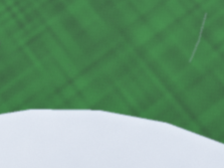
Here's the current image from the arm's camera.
A string stretched from the spot at pixel (x=11, y=152) to the spot at pixel (x=96, y=100) would measure 3.6 cm.
The estimated distance from the spot at pixel (x=75, y=20) to the spot at pixel (x=127, y=146) is 5.7 cm.
Measured from the camera, the spot at pixel (x=127, y=146) is 14.6 cm away.
Along the camera's viewing axis, the spot at pixel (x=96, y=100) is 17.2 cm out.
The spot at pixel (x=11, y=152) sits 15.0 cm from the camera.
The estimated depth of the spot at pixel (x=43, y=2) from the camera is 18.6 cm.
